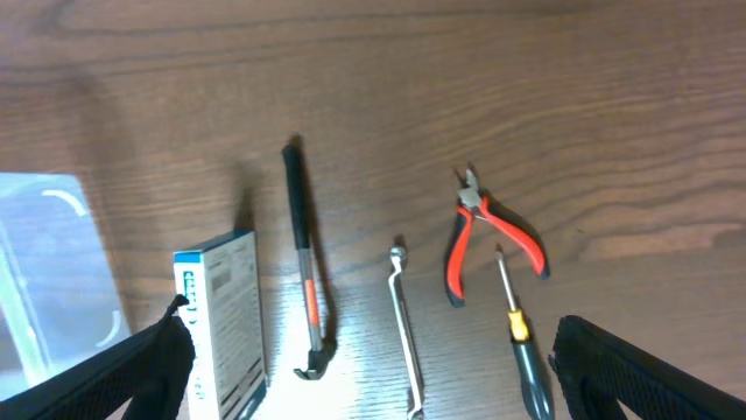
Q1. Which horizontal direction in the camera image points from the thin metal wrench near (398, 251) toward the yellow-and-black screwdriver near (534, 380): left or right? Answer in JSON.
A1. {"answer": "right"}

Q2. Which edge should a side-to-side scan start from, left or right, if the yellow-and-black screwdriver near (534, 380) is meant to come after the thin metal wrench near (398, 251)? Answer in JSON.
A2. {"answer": "left"}

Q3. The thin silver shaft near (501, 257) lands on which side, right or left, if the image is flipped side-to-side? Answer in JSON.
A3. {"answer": "left"}

